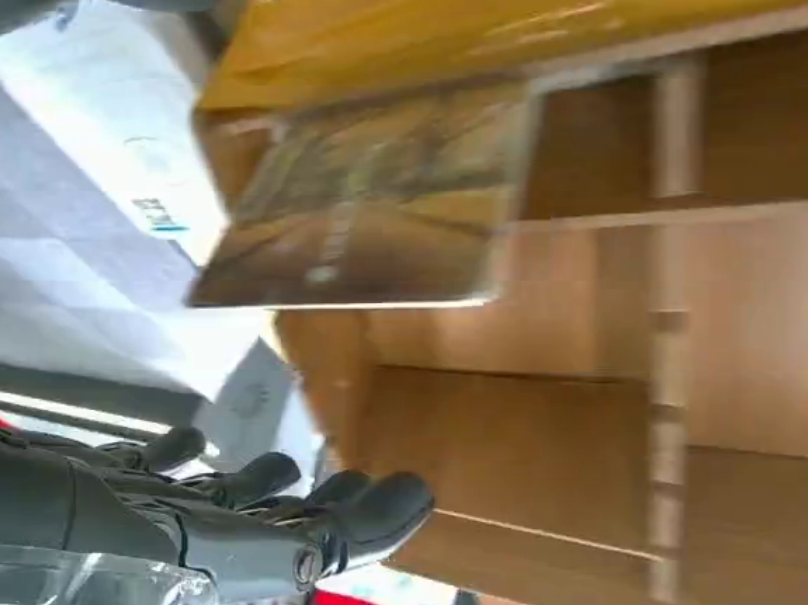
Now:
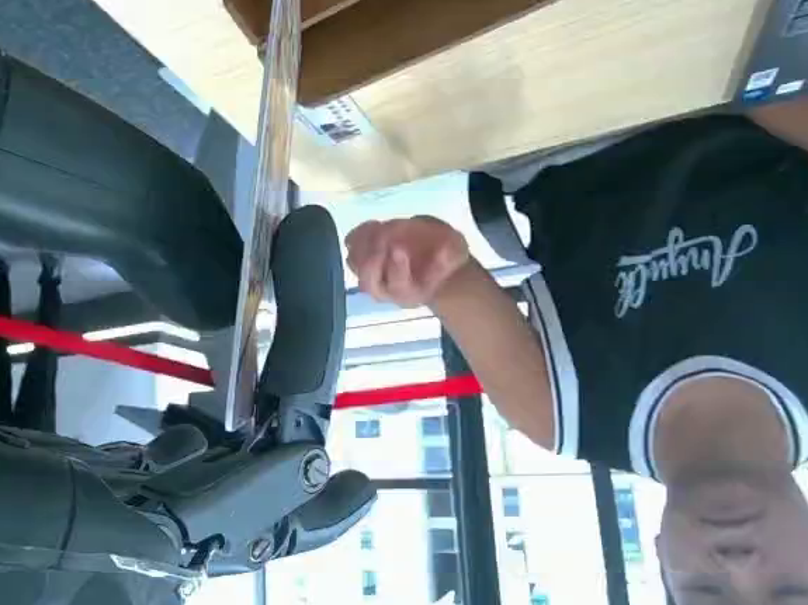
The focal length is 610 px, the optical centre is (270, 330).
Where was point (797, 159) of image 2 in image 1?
out of view
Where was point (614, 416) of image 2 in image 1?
out of view
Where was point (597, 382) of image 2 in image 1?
out of view
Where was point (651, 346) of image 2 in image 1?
out of view
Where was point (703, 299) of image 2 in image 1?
out of view
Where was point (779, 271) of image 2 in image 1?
out of view
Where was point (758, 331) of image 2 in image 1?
out of view
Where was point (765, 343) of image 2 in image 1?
out of view
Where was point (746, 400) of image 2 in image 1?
out of view
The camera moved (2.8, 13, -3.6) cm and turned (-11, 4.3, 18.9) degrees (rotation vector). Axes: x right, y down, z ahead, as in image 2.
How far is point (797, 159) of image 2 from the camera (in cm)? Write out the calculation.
Match in image 1: out of view, so can't triangulate
Depth: about 73.2 cm
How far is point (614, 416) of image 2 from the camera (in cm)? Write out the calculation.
Match in image 1: out of view, so can't triangulate
Depth: about 79.2 cm
